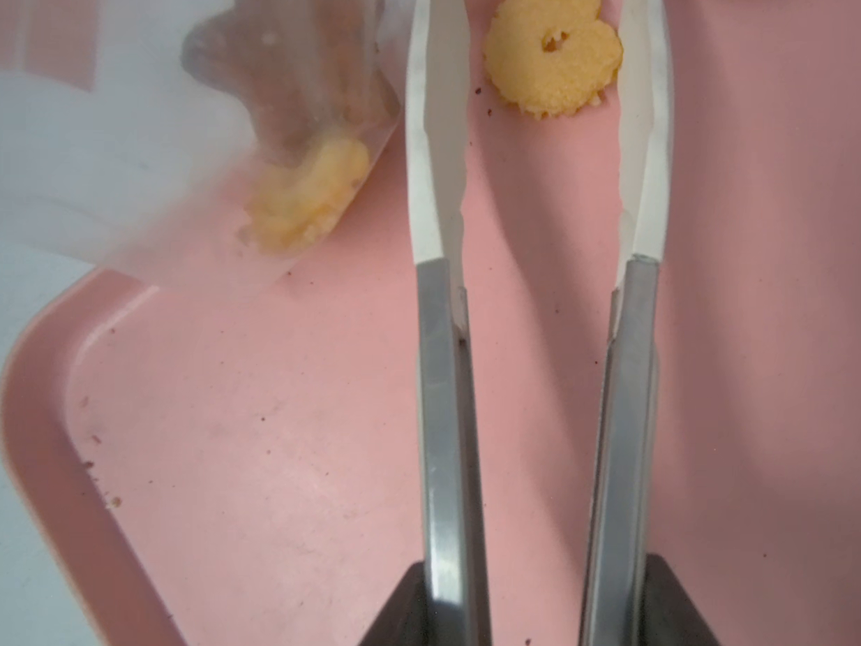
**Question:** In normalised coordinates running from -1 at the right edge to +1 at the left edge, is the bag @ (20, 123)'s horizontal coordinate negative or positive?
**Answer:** positive

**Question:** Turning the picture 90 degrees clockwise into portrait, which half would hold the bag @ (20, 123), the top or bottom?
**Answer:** top

